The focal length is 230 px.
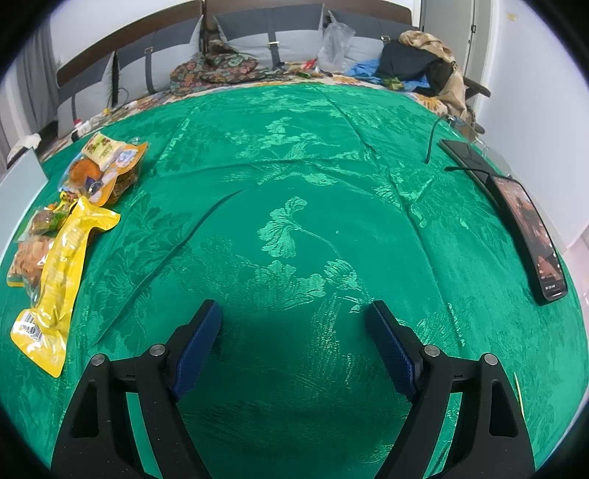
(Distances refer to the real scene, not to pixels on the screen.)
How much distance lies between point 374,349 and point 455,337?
55mm

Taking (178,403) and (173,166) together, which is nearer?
(178,403)

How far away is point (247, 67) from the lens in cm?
74.6

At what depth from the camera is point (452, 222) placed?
157mm

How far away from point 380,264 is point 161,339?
0.454 feet

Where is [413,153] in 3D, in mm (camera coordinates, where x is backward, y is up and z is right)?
(-223, 105, 143)

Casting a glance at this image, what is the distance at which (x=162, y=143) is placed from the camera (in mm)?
253

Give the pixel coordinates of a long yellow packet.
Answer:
(55, 273)

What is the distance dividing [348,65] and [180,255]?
47.89 inches

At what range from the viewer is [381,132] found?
0.839 feet

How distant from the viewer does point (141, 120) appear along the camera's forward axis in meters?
0.348

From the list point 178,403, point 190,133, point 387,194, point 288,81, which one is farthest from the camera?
point 288,81

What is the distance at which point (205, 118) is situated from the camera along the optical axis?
29.7 centimetres

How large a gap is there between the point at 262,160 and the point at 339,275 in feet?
0.448

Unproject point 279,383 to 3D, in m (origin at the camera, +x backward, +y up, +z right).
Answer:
(-0.094, -0.067, -0.005)

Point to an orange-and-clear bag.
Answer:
(110, 183)

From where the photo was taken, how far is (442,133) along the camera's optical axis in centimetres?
28.0

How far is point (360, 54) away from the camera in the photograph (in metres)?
0.828

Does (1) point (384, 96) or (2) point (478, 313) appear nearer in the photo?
(2) point (478, 313)

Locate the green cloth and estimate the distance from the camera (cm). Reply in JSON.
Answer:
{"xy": [295, 184], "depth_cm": 18.2}
